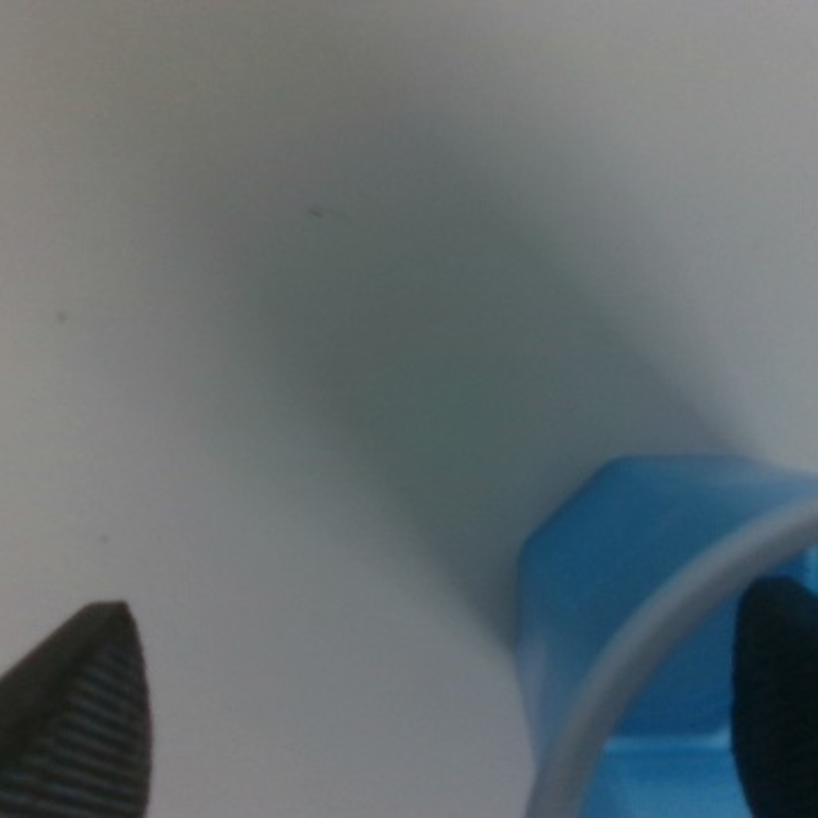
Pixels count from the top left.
Could you tell me how far to the left or right the cup at (641, 566) is from the fingers? [cm] A rough figure will do. Number only. Positive means right. +3
Along the gripper's pointing direction, would the cup at (641, 566) lie beyond a 8 centimetres advance? No
